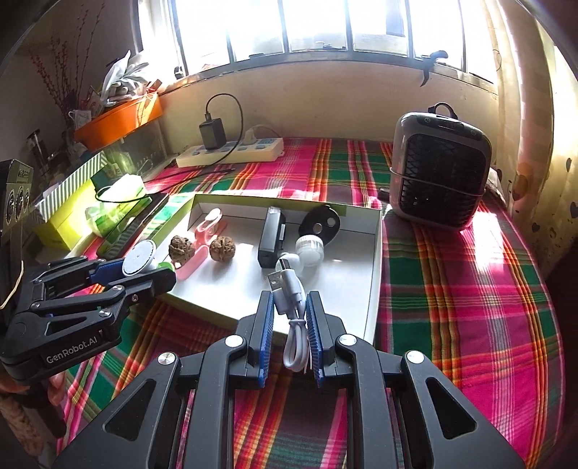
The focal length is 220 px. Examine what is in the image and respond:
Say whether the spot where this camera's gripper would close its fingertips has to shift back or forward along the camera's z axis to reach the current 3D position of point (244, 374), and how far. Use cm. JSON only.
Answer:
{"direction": "back", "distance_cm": 6.4}

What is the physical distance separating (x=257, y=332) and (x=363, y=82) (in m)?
0.506

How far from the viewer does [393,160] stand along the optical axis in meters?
0.223

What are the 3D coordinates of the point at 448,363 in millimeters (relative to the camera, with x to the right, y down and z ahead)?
(133, 100, 126)

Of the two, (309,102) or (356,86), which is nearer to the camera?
(356,86)

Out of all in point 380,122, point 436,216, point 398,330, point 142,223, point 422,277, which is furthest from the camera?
point 380,122

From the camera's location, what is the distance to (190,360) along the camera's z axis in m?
0.070

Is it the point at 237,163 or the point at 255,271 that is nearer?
the point at 255,271

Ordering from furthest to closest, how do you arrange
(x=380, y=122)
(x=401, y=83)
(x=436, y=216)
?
1. (x=380, y=122)
2. (x=401, y=83)
3. (x=436, y=216)

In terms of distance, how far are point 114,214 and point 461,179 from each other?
52.0 cm

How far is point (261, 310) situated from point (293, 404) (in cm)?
9.2

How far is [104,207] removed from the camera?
1.001 feet

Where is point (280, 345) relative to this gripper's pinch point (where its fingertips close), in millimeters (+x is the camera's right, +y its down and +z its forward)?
(-6, 43, 30)

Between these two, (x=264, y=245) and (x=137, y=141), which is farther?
(x=137, y=141)

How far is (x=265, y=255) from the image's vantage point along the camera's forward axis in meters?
0.208

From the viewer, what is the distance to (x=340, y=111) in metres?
0.430

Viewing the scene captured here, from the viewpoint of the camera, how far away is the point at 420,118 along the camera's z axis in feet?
0.555

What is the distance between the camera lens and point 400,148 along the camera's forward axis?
0.653 ft

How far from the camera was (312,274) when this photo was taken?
0.690 feet

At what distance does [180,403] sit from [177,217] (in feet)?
0.801

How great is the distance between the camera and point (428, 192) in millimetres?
204

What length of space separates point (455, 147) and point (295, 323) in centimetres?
21.7

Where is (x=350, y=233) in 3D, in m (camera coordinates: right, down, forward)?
(0.070, -0.009, 0.241)

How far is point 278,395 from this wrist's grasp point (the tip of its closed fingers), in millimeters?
77

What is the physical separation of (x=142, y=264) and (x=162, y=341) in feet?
0.302

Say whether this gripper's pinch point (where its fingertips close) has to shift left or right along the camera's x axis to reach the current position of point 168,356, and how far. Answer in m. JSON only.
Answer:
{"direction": "left", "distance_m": 0.045}

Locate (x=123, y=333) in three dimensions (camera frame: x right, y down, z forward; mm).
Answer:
(-178, 100, 178)
